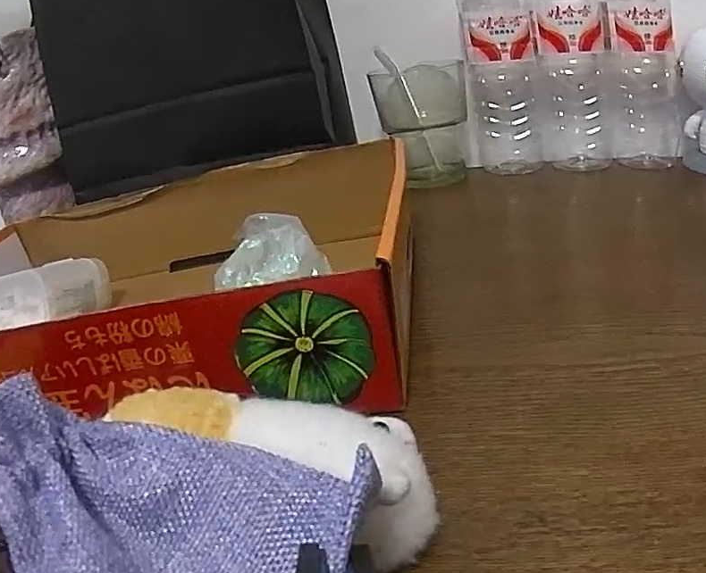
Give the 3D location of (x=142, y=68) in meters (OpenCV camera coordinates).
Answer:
(-0.179, -0.197, 0.542)

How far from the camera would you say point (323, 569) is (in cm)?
11.2

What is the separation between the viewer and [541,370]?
0.299 metres

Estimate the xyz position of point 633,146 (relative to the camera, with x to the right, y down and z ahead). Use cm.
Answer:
(25.7, -13.7, 57.2)

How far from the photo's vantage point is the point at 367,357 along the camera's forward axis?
0.275 metres

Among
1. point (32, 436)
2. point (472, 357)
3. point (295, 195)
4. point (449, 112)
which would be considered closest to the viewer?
point (32, 436)

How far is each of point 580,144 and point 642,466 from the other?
0.418 metres

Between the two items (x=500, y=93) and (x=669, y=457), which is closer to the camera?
(x=669, y=457)

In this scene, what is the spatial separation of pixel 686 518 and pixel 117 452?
7.30 inches

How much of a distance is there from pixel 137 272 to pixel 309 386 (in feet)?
0.948

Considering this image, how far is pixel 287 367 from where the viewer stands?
0.281 m

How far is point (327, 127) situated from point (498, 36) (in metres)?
0.166

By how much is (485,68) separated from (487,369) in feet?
1.108

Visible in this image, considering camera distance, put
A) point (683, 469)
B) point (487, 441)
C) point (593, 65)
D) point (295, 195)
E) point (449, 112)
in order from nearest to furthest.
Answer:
point (683, 469)
point (487, 441)
point (295, 195)
point (593, 65)
point (449, 112)

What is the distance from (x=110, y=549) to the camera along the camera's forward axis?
141 mm

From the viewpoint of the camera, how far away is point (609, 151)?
0.580m

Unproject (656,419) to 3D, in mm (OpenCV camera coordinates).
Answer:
(126, 51, 251)

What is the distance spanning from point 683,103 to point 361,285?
44.2 cm

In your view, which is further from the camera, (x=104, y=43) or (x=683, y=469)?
(x=104, y=43)

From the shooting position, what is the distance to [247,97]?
537 mm

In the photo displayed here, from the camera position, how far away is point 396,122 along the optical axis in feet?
1.929

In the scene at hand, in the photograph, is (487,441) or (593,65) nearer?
(487,441)

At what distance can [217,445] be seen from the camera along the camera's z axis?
15.9 centimetres
